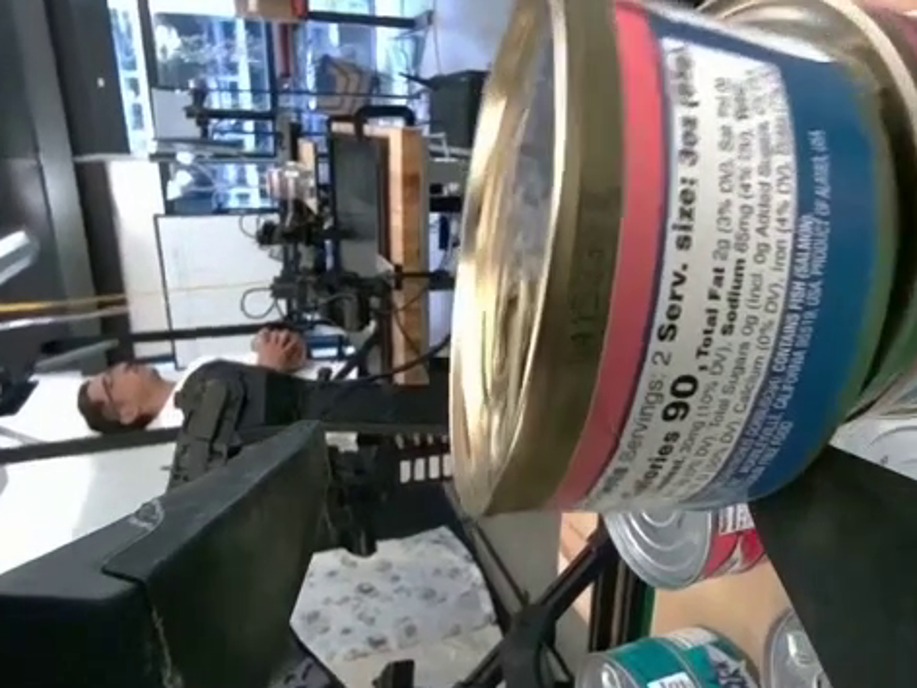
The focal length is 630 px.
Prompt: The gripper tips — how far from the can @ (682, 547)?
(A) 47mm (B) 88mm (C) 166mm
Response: C

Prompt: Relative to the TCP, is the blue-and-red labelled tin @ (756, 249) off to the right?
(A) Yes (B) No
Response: A

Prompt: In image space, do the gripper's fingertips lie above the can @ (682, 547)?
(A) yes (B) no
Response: A

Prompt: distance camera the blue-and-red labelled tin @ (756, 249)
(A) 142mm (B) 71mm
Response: B

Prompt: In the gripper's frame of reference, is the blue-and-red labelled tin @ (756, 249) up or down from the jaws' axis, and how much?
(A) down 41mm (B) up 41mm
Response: B

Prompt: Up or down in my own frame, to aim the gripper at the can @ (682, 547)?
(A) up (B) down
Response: B

